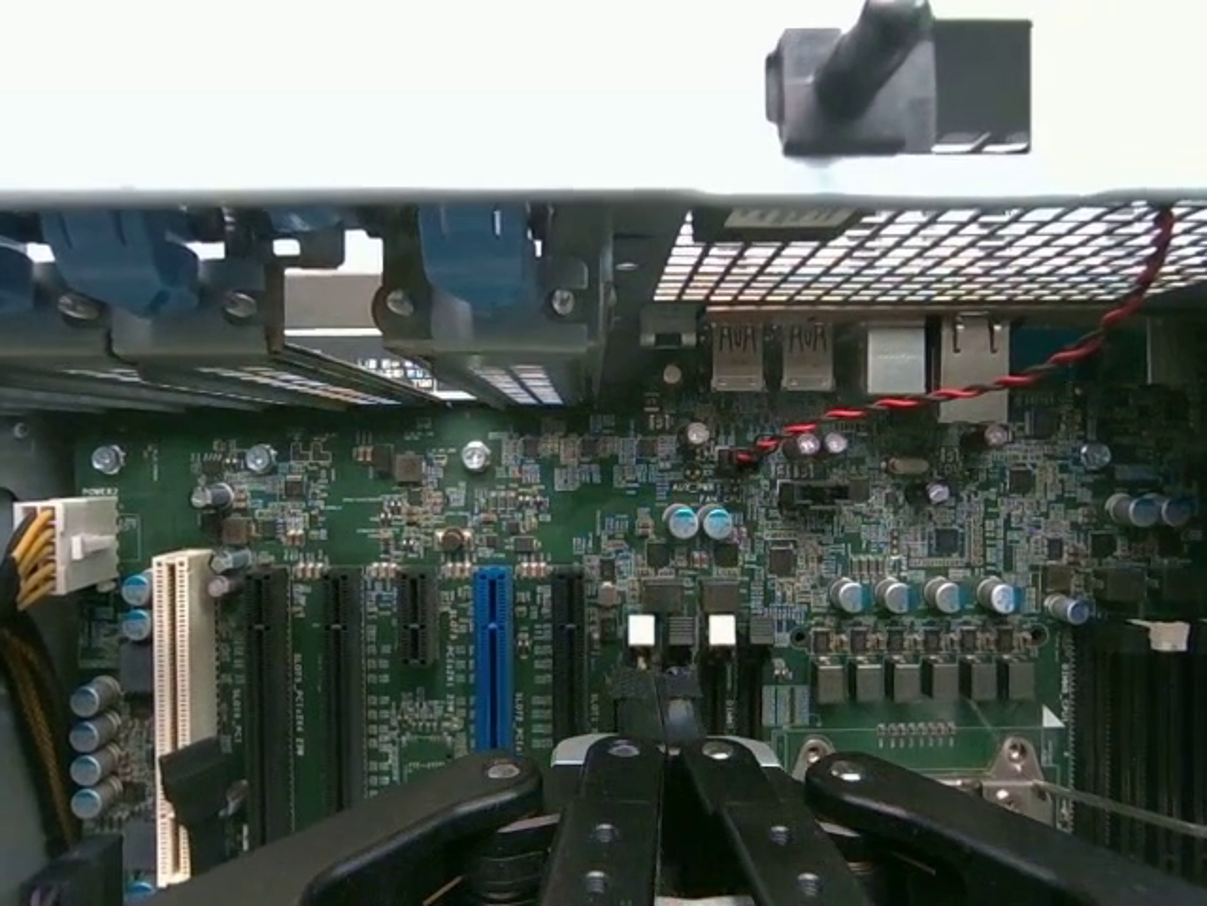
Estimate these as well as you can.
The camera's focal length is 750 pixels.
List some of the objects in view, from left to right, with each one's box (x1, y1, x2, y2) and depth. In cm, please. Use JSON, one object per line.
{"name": "white power connector", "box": [13, 496, 119, 596], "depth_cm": 18.8}
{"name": "blue plastic latch", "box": [40, 210, 198, 317], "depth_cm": 8.1}
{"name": "cylindrical capacitor", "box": [68, 676, 123, 719], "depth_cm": 19.5}
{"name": "cylindrical capacitor", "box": [68, 712, 121, 753], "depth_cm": 19.5}
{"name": "cylindrical capacitor", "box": [70, 744, 121, 787], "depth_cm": 19.5}
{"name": "cylindrical capacitor", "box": [70, 778, 123, 821], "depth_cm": 19.5}
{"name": "white PCI slot", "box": [151, 549, 219, 887], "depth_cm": 18.9}
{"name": "cylindrical capacitor", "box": [190, 481, 234, 510], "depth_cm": 19.7}
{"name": "black memory slot", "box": [241, 566, 294, 847], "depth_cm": 19.8}
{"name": "black memory slot", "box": [322, 568, 366, 814], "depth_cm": 19.4}
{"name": "blue plastic latch", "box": [419, 204, 536, 315], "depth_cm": 8.2}
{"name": "blue expansion slot", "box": [473, 566, 515, 751], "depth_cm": 19.6}
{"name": "black memory slot", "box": [551, 566, 590, 742], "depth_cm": 19.6}
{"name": "cylindrical capacitor", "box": [662, 504, 700, 540], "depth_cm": 19.7}
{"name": "cylindrical capacitor", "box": [698, 504, 736, 542], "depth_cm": 19.7}
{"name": "cylindrical capacitor", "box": [828, 578, 864, 615], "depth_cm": 19.8}
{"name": "cylindrical capacitor", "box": [924, 576, 962, 615], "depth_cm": 19.8}
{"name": "cylindrical capacitor", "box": [975, 576, 1017, 615], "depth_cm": 19.8}
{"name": "cylindrical capacitor", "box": [1043, 595, 1092, 627], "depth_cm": 19.7}
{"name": "cylindrical capacitor", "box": [1105, 493, 1160, 528], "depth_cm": 20.1}

